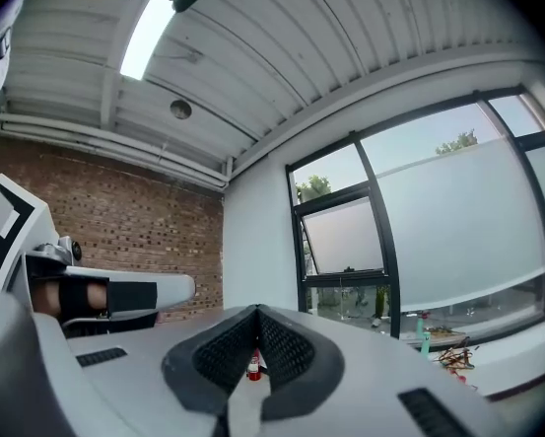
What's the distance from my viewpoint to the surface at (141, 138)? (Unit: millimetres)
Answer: 1385
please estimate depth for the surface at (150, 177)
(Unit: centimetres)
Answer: 159.2
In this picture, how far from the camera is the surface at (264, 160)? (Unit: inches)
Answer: 78.2
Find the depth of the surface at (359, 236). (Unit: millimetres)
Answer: 1503
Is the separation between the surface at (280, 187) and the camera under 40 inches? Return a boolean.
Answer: false
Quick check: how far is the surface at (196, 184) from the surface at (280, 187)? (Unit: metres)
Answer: 1.318
